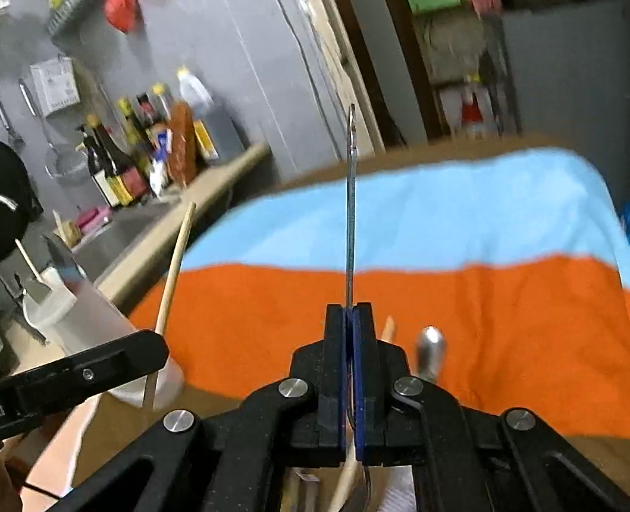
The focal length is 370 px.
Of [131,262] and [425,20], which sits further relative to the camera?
[425,20]

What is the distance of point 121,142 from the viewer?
0.875 meters

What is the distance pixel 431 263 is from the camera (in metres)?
0.308

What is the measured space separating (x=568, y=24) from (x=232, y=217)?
961 mm

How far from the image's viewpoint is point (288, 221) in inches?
17.29

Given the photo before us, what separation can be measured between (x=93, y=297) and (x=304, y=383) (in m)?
0.249

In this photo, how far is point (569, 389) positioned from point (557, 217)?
16.5 centimetres

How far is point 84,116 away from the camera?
885mm

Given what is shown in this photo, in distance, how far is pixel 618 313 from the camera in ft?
0.651

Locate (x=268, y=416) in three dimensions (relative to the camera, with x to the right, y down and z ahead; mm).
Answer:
(-10, 33, 69)

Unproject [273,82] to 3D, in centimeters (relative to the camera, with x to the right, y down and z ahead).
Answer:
(-9.5, -37.7, 73.4)

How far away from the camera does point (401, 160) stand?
1.442ft

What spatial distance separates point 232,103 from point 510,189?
0.694 meters

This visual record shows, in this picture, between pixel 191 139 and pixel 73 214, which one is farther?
pixel 73 214

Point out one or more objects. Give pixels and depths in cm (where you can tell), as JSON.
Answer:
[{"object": "steel knife", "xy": [431, 347], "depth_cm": 24.6}, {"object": "metal fork", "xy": [351, 201]}]

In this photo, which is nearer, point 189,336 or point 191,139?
point 189,336

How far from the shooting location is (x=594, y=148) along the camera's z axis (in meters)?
0.831

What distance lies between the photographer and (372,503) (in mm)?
172
